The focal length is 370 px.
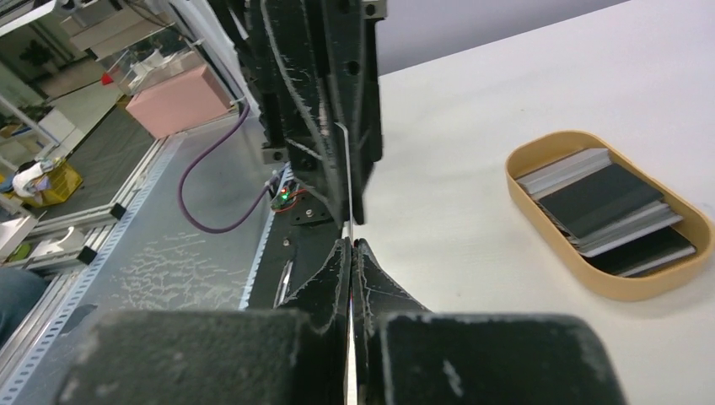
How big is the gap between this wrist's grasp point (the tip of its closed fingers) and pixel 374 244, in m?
0.307

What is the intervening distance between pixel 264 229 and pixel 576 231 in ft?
1.314

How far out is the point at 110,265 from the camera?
0.639 metres

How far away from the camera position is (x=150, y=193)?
0.765 metres

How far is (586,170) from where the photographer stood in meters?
0.362

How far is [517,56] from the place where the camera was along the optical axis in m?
0.604

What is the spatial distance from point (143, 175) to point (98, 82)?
576.1 cm

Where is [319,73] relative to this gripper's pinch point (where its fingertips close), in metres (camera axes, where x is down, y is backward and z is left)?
(-0.084, -0.038, 0.017)

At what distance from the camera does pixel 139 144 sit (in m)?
3.412

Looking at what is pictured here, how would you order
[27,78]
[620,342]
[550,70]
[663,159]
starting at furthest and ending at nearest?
[27,78]
[550,70]
[663,159]
[620,342]

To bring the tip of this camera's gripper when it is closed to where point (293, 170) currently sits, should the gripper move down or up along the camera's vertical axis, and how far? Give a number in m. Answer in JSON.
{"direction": "up", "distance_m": 0.037}

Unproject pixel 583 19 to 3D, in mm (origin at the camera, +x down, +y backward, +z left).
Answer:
(-308, -604, -381)

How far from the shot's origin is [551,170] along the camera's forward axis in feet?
1.251

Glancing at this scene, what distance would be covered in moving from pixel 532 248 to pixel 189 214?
54.5cm

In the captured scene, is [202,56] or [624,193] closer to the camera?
[624,193]

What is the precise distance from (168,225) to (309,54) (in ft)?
1.888

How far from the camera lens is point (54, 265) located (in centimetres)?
67.9

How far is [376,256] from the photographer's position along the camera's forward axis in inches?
17.35

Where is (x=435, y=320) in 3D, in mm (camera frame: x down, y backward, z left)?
(11, -33, -7)

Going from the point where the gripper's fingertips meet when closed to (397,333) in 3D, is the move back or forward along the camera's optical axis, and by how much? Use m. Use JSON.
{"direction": "back", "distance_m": 0.117}

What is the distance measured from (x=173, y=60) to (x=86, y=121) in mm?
4585

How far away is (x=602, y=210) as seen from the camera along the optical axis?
327 mm

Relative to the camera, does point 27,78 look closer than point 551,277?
No

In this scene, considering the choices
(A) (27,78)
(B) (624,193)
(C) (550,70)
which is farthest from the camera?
(A) (27,78)

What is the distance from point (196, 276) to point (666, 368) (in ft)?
1.758

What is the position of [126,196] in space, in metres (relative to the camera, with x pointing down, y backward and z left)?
(-0.017, -0.800, 0.506)

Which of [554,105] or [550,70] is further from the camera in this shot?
[550,70]
